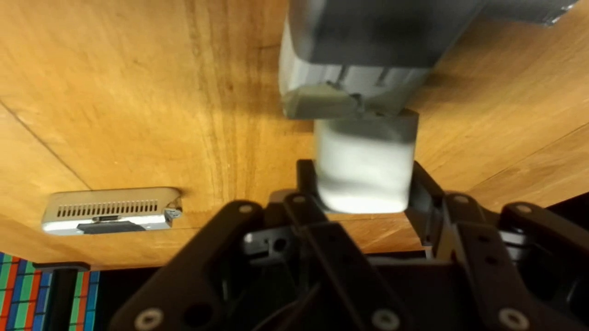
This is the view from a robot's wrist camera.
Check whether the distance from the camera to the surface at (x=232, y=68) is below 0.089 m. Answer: No.
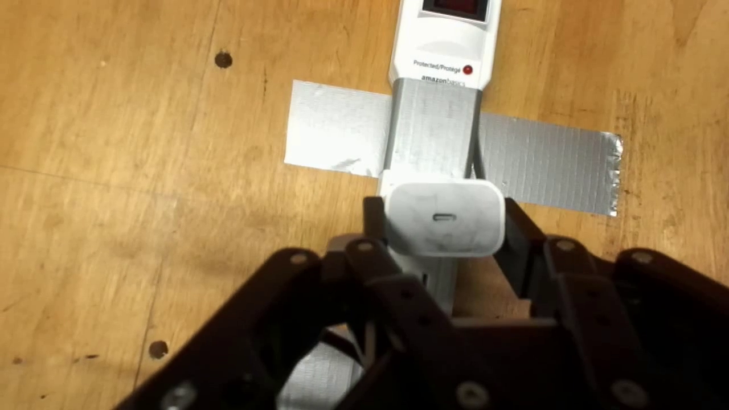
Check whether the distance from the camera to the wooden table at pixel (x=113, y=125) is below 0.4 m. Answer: Yes.
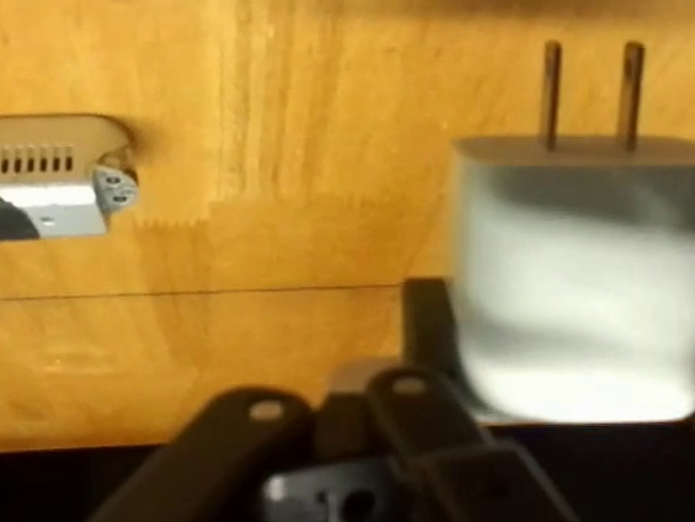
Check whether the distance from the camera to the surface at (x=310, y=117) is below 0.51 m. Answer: Yes.
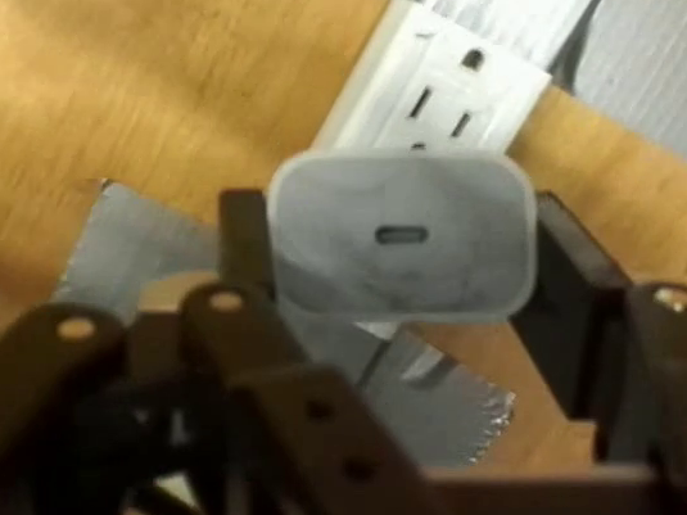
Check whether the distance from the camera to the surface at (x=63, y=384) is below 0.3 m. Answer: Yes.
